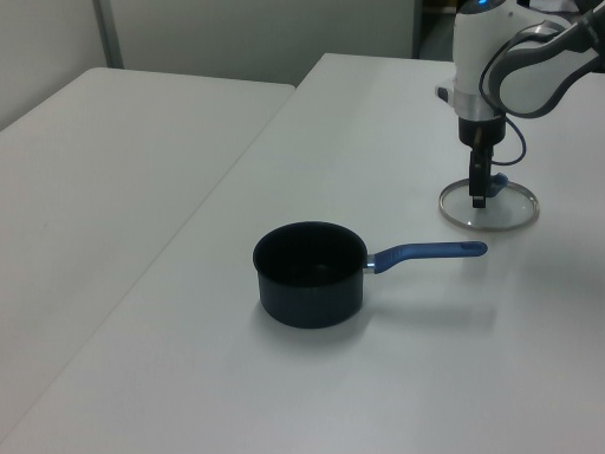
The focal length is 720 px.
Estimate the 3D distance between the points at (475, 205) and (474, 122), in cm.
14.8
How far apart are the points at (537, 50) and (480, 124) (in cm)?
21.6
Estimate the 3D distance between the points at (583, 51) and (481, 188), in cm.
31.7
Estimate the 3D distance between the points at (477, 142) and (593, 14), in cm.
29.8
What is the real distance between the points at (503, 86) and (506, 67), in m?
0.025
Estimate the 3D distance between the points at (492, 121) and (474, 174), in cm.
8.9
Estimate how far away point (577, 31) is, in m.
0.924
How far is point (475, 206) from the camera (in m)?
1.239
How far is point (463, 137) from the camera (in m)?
1.189
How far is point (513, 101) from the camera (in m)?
0.997
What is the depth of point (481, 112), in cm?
113.0
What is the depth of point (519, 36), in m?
1.039
